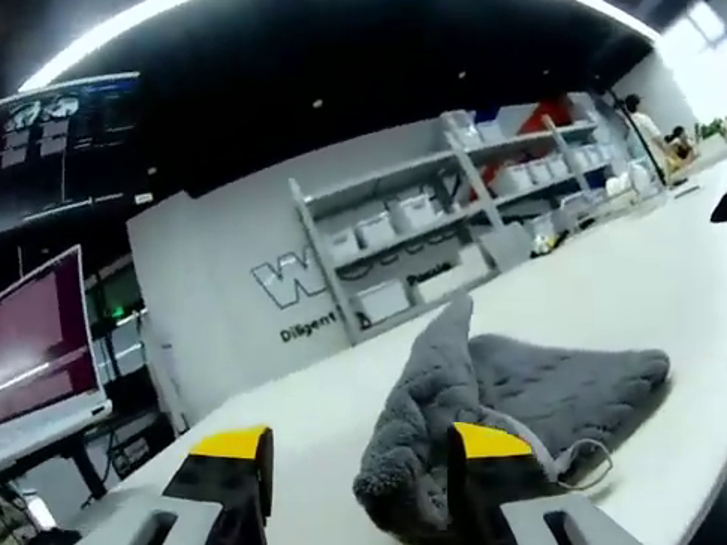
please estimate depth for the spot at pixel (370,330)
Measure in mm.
approximately 2401 mm
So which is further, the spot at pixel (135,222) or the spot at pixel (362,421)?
the spot at pixel (135,222)
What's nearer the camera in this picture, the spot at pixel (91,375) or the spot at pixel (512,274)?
the spot at pixel (91,375)
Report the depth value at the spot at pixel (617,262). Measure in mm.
approximately 444 mm
